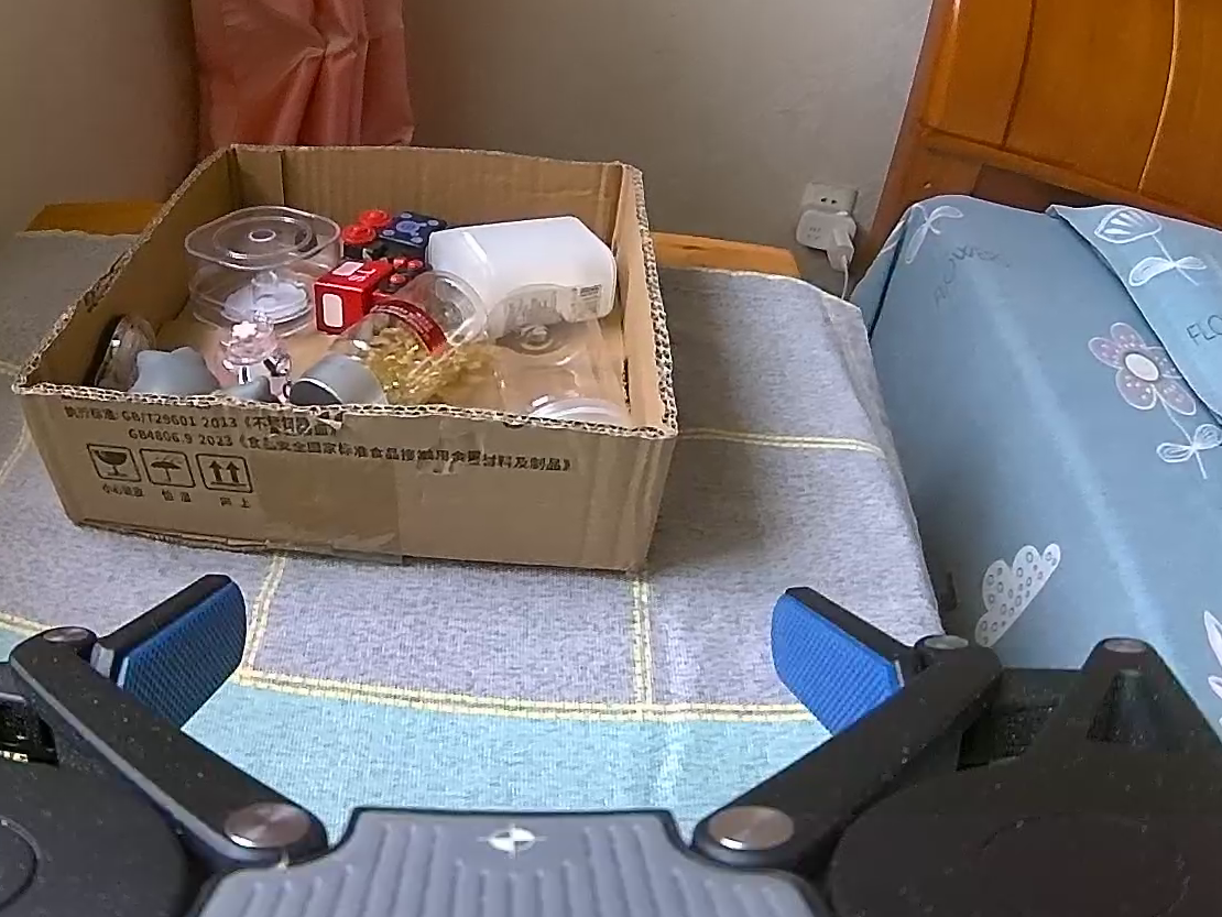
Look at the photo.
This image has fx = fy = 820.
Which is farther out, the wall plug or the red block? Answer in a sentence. Ranking the wall plug and the red block by depth, the farther comes out as the wall plug.
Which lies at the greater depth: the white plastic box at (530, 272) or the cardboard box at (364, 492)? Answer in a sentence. For the white plastic box at (530, 272) versus the cardboard box at (364, 492), the deeper object is the white plastic box.
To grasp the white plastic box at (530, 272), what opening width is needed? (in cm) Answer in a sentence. Measured across, the white plastic box at (530, 272) comes to 7.9 cm.
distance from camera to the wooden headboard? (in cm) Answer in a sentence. The scene depth at the wooden headboard is 76.3 cm.
